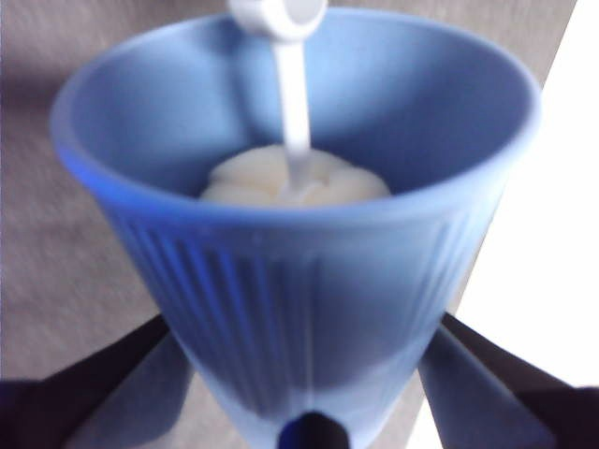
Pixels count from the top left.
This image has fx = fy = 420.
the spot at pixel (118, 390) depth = 3 in
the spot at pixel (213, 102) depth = 4 in
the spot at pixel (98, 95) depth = 3 in
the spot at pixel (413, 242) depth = 2 in
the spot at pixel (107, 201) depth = 2 in
